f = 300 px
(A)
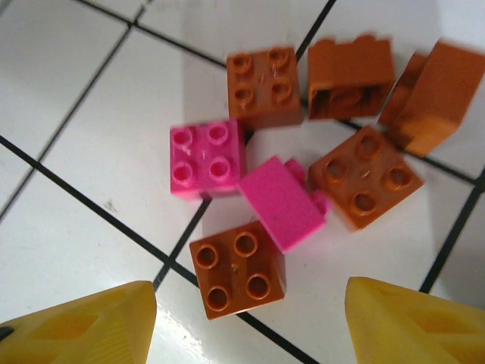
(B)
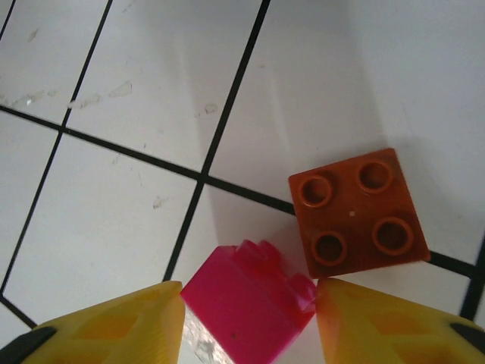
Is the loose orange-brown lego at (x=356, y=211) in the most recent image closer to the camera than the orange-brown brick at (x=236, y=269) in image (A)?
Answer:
Yes
